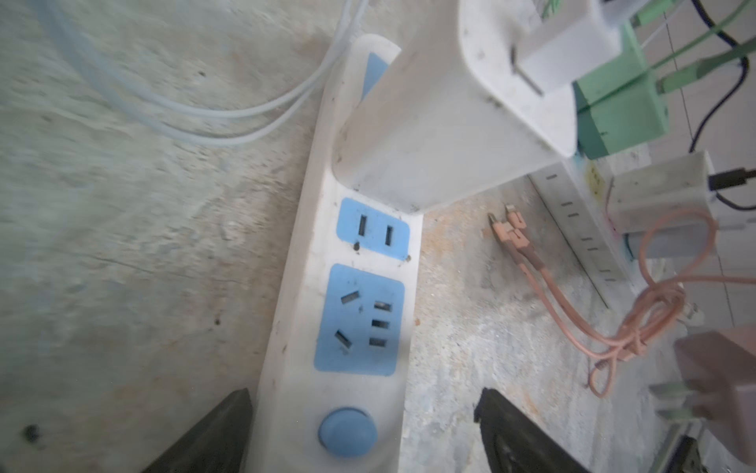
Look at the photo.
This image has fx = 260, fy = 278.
[request] lateral offset of the strip at pixel (347, 286) from the gripper fingers in cm? Use signs: + is right.
[reply] -0.6
[request] How far must the end effector move forward until its tips are level with the green adapter at pixel (613, 111) in cm?
[reply] 15.1
[request] The white charger at pixel (441, 123) or the free five-hole socket at pixel (359, 324): which one is nearer the fingertips?
[reply] free five-hole socket
[request] Which ways, and how much each, should the gripper shift so its fingertips land on the free two-pin blue socket at pixel (373, 235) in cm? Use signs: + is right and down and forward.
[reply] +0.4, -4.6, +3.3
[request] Give me the in-plane correction for aiming the gripper at the green adapter at pixel (613, 111). Use cm. Use signs: + is right and down.
[reply] +18.3, -8.6
[request] how far forward along the tool axis is the strip at pixel (347, 286) relative to the finger tips
Use cm.
[reply] 1.8
[request] Based on the wrist camera, what up or down move of the end effector aligns it with the strip at pixel (347, 286) in cm? Count down as positive.
[reply] -3.4
[request] how far is the blue button at pixel (347, 432) away from the gripper tips
Use cm.
[reply] 1.1
